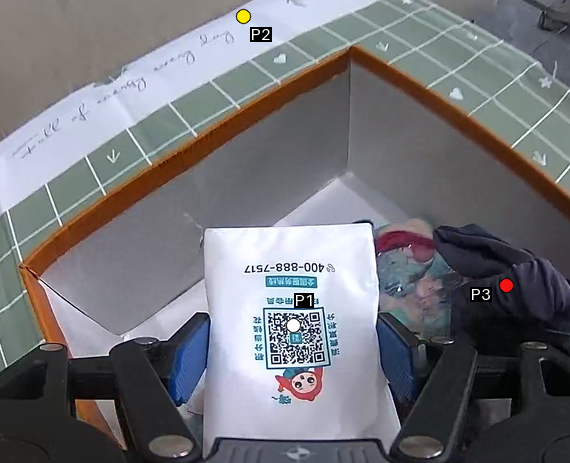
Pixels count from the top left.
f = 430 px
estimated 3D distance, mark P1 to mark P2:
0.416 meters
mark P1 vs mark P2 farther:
Mark P2
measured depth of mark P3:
0.144 meters
